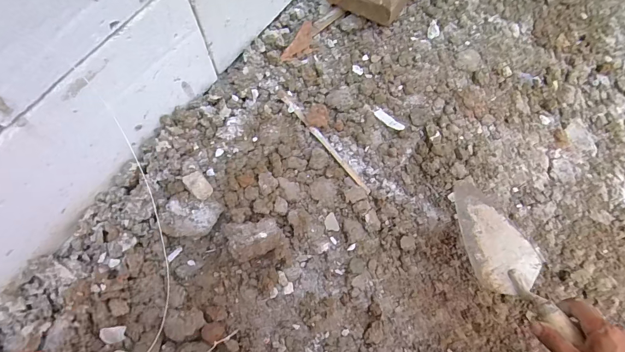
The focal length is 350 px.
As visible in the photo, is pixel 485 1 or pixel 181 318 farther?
pixel 485 1

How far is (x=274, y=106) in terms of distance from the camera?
0.594 metres

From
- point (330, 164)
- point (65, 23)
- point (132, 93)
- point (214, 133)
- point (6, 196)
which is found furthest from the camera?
point (330, 164)

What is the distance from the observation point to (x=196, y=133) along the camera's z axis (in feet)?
1.770

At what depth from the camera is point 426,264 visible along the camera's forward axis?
57.1 centimetres

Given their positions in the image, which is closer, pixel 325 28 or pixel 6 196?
pixel 6 196

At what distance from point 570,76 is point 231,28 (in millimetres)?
650

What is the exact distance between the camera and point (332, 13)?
2.129 feet

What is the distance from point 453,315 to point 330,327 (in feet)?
0.663

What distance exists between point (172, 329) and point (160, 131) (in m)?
0.283

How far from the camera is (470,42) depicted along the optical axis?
2.235ft

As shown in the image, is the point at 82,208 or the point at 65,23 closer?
the point at 65,23

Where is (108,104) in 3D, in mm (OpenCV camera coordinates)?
(-244, -86, 419)

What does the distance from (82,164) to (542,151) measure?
72.6cm

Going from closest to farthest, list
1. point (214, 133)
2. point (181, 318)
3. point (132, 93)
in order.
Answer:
point (132, 93)
point (181, 318)
point (214, 133)

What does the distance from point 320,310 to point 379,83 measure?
412 mm

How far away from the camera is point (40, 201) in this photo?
1.348ft

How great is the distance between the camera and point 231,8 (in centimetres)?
51.7

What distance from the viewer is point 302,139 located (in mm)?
605

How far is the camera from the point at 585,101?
682 millimetres

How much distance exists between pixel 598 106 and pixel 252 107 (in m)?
0.669

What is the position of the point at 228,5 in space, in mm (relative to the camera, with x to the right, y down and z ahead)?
(-123, -247, 507)

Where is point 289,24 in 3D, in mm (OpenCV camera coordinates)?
(-41, -276, 638)
